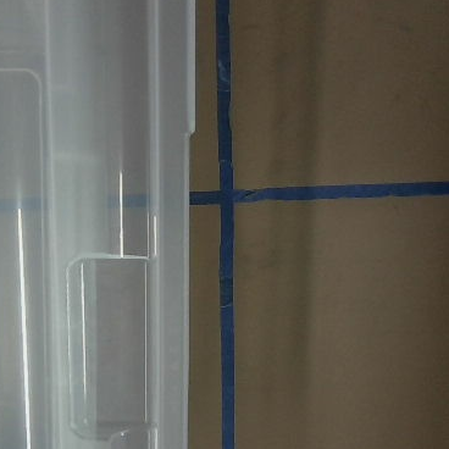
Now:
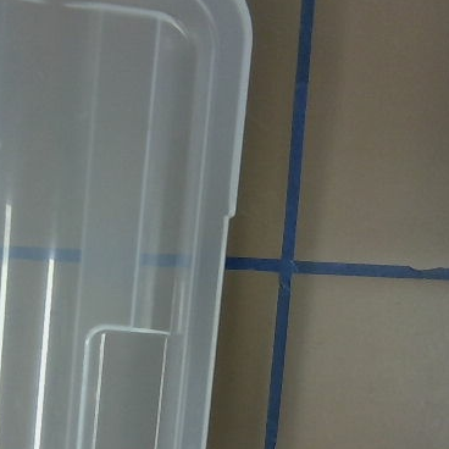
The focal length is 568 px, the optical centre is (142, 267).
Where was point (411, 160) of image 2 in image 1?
out of view
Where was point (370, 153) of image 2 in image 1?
out of view
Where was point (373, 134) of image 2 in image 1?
out of view
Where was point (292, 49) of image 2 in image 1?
out of view
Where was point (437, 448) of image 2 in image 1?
out of view
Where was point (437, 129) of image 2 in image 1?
out of view
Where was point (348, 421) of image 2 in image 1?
out of view
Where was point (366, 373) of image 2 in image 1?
out of view
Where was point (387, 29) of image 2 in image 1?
out of view
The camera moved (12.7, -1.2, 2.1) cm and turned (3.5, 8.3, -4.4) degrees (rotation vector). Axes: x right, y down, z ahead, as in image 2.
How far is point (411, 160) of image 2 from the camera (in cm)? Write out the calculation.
Same point in image 1: out of view, so can't triangulate
Depth by eye ≈ 43.7 cm
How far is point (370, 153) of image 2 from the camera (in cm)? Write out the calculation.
Same point in image 1: out of view, so can't triangulate
Depth by eye ≈ 43.3 cm
